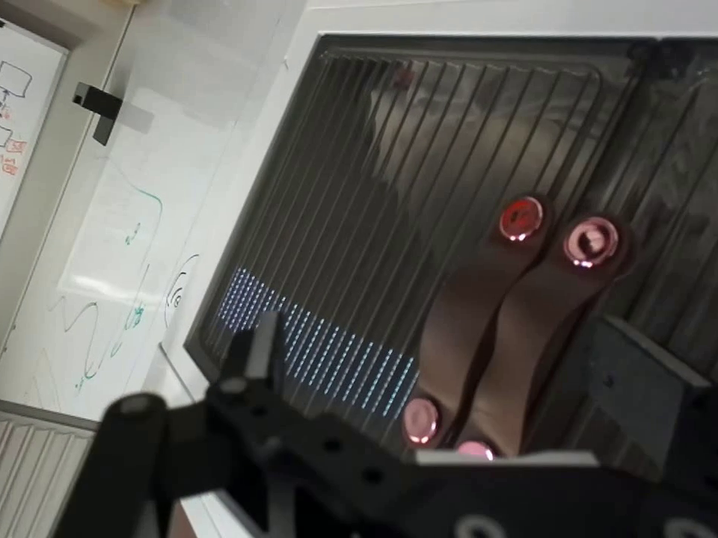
**Question:** If you measured straight from the point at <605, 173> to the point at <570, 85> with a ruler, what would you get?
**Answer:** 0.04 metres

**Question:** Estimate the distance that separates the point at <4, 179> and the point at <172, 101>.
**Answer:** 1.16 metres

**Question:** Please tell me the depth of the point at <550, 167> as seen from the camera.
**Answer:** 0.18 metres

**Question:** At what distance from the camera does the point at <224, 90> appear?
**Answer:** 1.25 metres

